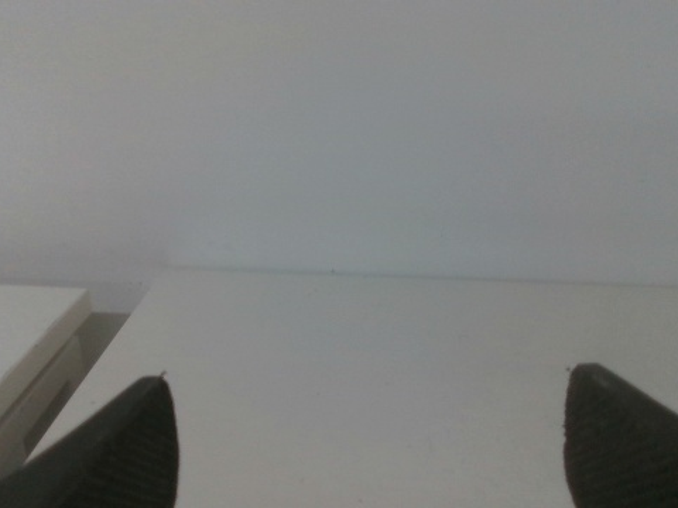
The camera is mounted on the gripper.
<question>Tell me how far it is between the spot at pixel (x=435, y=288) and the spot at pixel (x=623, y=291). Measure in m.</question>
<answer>I'd say 0.194 m.</answer>
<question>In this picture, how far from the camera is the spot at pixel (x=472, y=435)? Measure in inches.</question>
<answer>Maybe 17.1 in.</answer>
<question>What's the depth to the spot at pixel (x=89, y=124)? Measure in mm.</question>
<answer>The depth is 613 mm.</answer>
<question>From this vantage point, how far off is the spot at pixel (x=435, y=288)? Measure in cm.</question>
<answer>It's about 64.4 cm away.</answer>
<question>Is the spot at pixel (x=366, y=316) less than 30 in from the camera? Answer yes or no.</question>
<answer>Yes</answer>
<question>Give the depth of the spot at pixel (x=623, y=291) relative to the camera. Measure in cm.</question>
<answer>It's 65.3 cm away.</answer>
